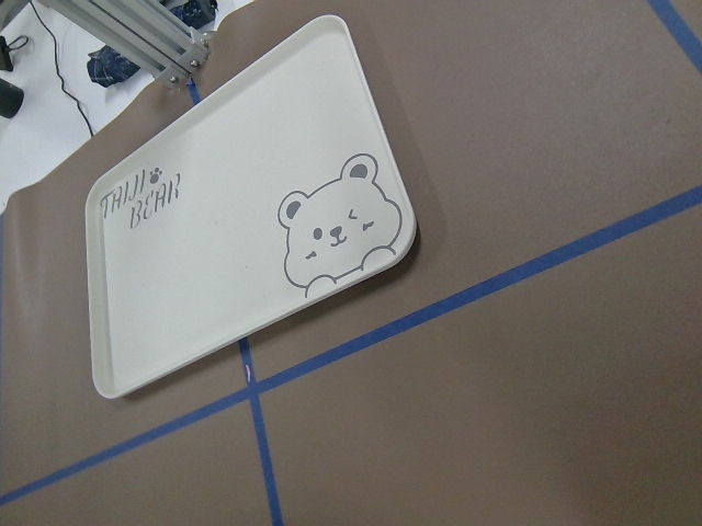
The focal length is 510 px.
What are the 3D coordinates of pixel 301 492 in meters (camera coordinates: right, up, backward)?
(-0.039, -0.175, -0.384)

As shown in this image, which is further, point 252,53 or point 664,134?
point 252,53

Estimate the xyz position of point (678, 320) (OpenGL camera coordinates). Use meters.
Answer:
(0.185, -0.034, -0.288)

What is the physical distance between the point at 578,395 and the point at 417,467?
116 mm

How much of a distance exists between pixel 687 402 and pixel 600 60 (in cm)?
22.6

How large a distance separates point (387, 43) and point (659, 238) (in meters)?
0.275

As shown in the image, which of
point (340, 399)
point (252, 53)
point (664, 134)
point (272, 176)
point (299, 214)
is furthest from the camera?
point (252, 53)

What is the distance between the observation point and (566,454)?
0.987 ft

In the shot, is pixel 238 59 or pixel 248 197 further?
pixel 238 59

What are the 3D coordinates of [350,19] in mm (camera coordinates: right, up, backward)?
(-2, 228, -476)

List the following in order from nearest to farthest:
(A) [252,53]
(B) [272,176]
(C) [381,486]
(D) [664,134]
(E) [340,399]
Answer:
1. (D) [664,134]
2. (C) [381,486]
3. (E) [340,399]
4. (B) [272,176]
5. (A) [252,53]

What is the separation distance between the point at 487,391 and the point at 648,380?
3.67 inches

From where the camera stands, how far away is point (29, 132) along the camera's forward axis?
1001 millimetres

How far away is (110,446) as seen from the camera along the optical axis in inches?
19.88

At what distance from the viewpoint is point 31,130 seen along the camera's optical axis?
996 millimetres

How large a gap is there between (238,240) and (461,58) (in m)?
0.251

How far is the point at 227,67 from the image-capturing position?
54.7 cm

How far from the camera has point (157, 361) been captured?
49.4 centimetres

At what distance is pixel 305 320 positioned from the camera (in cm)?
42.0

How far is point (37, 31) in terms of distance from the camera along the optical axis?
1096 millimetres

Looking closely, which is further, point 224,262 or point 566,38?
point 224,262

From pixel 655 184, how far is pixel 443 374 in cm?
18.0

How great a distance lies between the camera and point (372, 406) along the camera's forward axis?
1.218 feet
